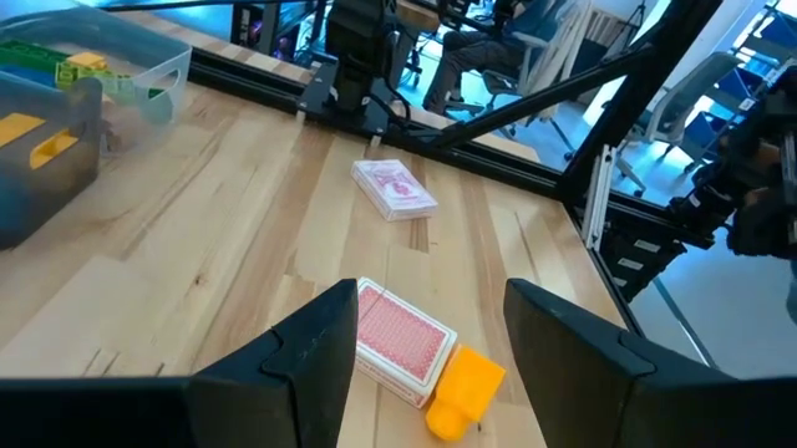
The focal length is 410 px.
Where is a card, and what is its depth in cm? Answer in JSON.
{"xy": [401, 339], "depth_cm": 30.1}
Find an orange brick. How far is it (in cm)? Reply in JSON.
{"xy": [463, 391], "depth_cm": 25.9}
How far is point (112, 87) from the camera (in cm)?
32.7
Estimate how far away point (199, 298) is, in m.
0.292
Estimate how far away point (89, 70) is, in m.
0.396
